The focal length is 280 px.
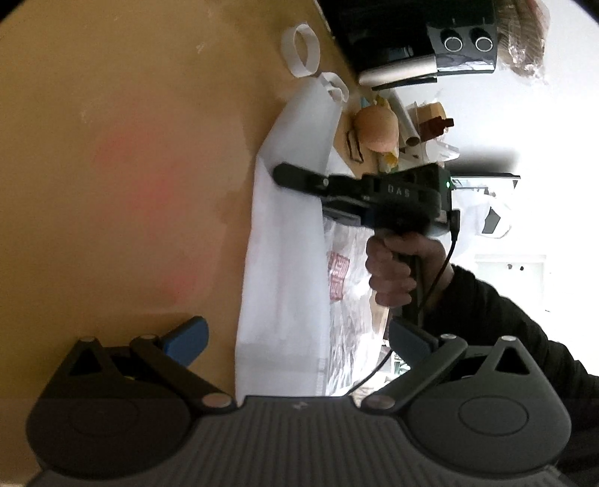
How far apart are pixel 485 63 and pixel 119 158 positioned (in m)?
0.537

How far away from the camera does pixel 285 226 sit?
8.13 inches

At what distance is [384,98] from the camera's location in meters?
0.523

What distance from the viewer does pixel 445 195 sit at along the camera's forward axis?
0.886 feet

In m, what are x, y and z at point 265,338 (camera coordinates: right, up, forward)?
(-0.021, -0.058, 0.182)

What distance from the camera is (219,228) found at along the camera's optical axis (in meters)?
0.168

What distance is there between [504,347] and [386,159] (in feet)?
1.643

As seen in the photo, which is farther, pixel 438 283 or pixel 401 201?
pixel 438 283

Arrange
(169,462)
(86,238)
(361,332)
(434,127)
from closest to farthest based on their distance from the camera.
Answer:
(169,462) < (86,238) < (361,332) < (434,127)

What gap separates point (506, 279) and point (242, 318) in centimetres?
379.1

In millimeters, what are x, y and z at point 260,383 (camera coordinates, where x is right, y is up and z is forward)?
(-25, -88, 173)

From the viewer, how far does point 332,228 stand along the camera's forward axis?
30.8 cm

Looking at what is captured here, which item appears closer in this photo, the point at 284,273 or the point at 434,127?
the point at 284,273

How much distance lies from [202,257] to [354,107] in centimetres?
39.0

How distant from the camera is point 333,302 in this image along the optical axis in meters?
0.312

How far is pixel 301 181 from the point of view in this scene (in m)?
0.212

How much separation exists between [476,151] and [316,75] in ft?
4.781

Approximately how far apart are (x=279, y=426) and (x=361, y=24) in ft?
1.498

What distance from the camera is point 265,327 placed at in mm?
184

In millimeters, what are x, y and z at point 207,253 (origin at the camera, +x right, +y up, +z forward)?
(-53, 0, 159)

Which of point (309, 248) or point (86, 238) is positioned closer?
point (86, 238)

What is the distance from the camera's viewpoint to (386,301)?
0.926 feet

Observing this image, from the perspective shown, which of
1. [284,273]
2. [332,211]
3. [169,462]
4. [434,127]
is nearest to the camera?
[169,462]
